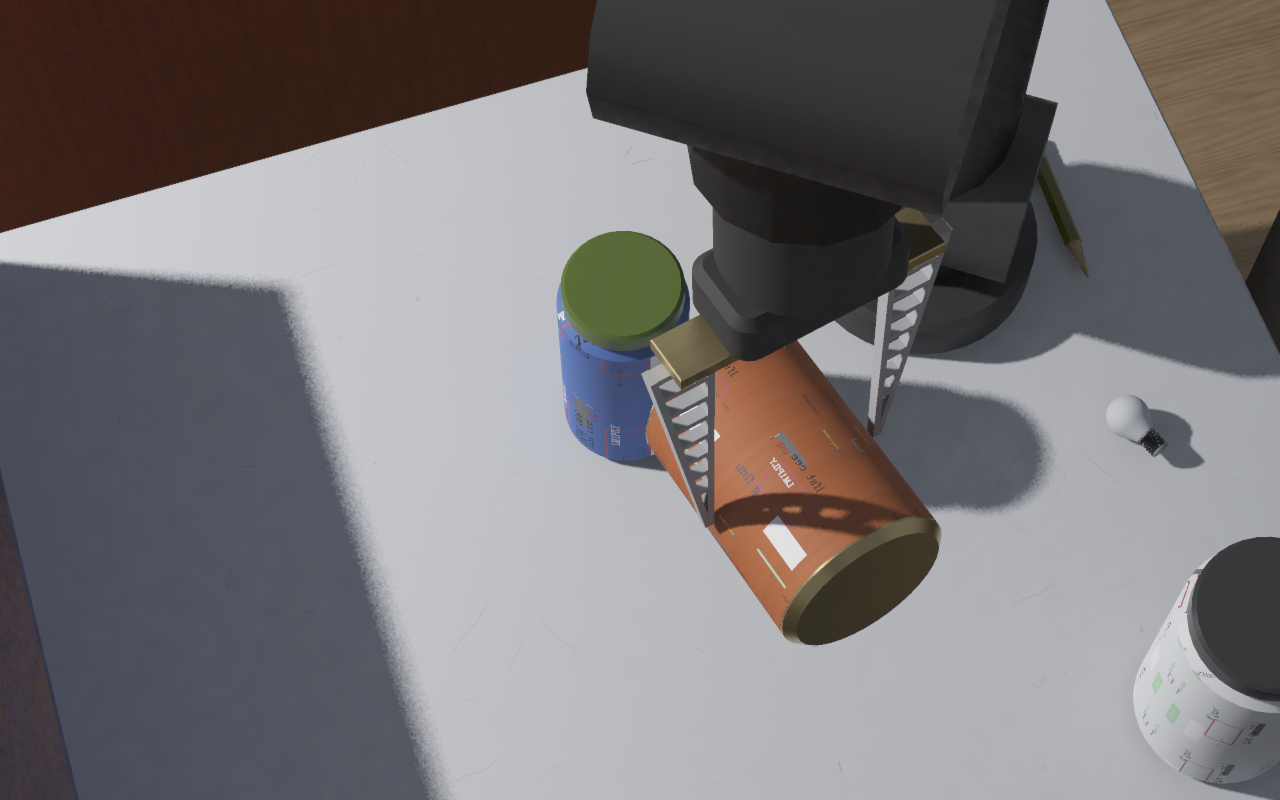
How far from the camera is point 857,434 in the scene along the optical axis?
95.6 cm

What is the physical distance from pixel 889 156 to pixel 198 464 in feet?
2.44

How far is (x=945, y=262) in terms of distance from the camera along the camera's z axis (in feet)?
4.33

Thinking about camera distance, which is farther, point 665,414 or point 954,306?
point 954,306

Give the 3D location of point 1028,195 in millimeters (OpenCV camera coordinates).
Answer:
(201, -106, 1273)

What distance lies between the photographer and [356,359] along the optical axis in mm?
1395

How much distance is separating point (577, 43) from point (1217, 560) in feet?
2.47

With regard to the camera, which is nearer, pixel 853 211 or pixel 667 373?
pixel 853 211

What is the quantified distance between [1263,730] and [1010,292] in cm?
29.8

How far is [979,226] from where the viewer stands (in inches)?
50.55

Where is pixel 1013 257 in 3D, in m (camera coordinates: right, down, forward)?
(0.210, -0.080, 1.380)

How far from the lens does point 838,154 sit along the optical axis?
2.323ft

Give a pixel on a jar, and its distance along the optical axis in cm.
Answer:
[614, 336], 123.0 cm

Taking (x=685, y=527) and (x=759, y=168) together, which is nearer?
(x=759, y=168)

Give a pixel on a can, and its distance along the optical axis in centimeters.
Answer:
(807, 500), 93.1 centimeters

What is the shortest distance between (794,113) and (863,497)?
0.857 ft

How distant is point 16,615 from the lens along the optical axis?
1.55 metres

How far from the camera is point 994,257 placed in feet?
4.25

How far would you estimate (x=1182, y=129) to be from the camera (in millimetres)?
2431
